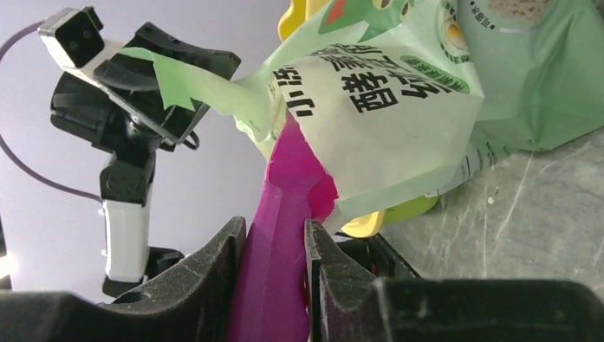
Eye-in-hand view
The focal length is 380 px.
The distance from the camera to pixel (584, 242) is 24 centimeters.
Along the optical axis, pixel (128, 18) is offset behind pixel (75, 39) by 48 centimeters.
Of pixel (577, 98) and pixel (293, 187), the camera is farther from pixel (577, 98).
